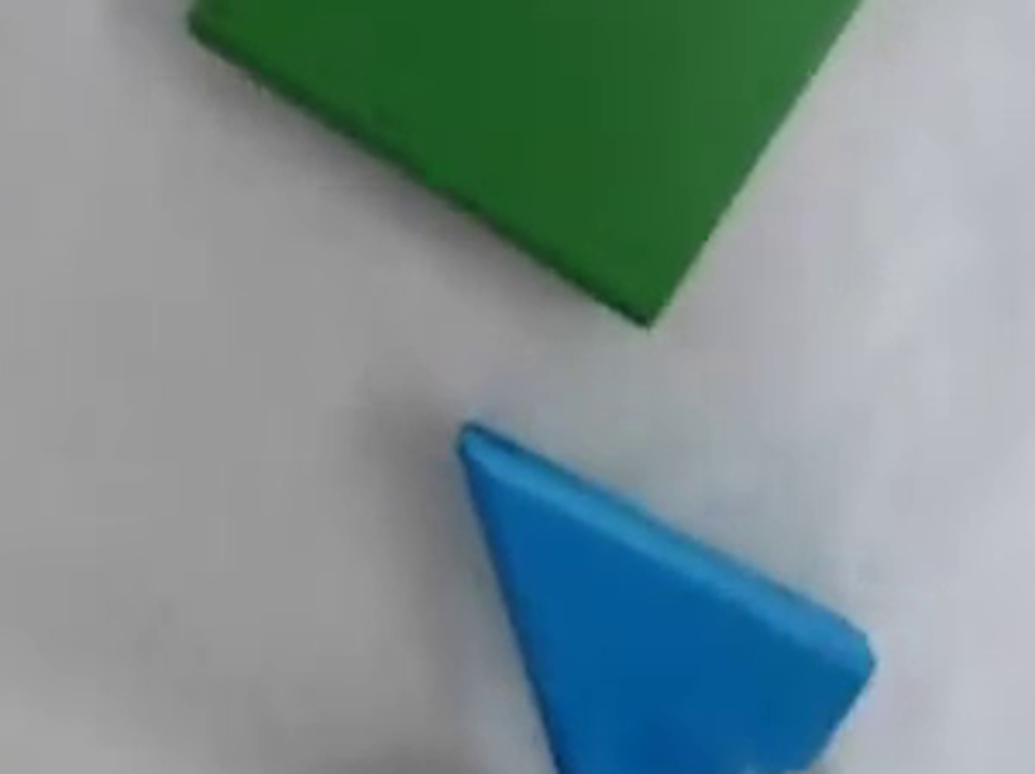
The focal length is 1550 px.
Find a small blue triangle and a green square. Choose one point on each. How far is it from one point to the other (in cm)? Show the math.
Small blue triangle: at (661, 658), depth ≈ 11.3 cm
Green square: at (569, 15), depth ≈ 9.7 cm
Difference in the image plane ≈ 4.1 cm
Depth difference = 11.3 - 9.7 = 1.6 cm
Total distance = sqrt(difference in the image plane^2 + depth difference^2) = sqrt(4.1^2 + 1.6^2) = 4.4 cm
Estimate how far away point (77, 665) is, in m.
0.12
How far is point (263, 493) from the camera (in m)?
0.11
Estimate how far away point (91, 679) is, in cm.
11.9
